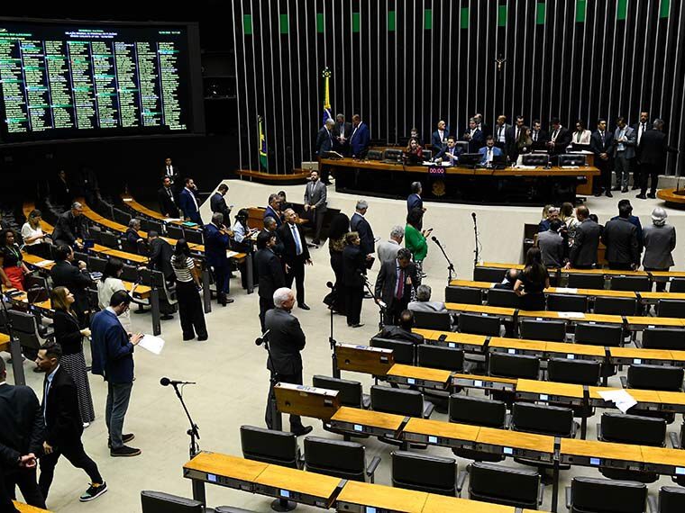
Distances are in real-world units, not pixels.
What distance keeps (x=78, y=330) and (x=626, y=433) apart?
15.8 feet

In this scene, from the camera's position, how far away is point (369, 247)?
34.0 feet

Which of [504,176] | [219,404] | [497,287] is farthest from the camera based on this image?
[504,176]

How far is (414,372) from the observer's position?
6.43 m

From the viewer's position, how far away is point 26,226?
37.1ft

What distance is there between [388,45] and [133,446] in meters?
13.6

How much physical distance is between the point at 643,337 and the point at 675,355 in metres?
0.56

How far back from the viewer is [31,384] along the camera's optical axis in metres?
7.80

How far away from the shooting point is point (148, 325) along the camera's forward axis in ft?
31.9

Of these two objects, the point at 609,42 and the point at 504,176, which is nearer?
the point at 504,176

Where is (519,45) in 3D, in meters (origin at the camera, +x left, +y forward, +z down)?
(-4.20, 16.38, -5.02)

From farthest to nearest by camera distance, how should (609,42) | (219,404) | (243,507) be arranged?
(609,42) > (219,404) > (243,507)

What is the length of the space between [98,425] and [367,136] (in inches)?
386

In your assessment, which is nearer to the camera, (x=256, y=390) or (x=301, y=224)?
(x=256, y=390)

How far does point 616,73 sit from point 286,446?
13400 millimetres

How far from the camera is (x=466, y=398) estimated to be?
5.77m

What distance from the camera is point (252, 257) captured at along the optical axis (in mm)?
11125

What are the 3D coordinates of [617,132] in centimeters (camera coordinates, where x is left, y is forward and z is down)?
(-542, 1359, -244)

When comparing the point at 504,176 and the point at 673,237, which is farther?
the point at 504,176

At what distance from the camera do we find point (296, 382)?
6.41 meters

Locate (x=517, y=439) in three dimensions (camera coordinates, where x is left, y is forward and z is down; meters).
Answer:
(-1.31, 5.16, 1.37)

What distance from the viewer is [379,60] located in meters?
17.7

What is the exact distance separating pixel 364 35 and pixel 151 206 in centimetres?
732
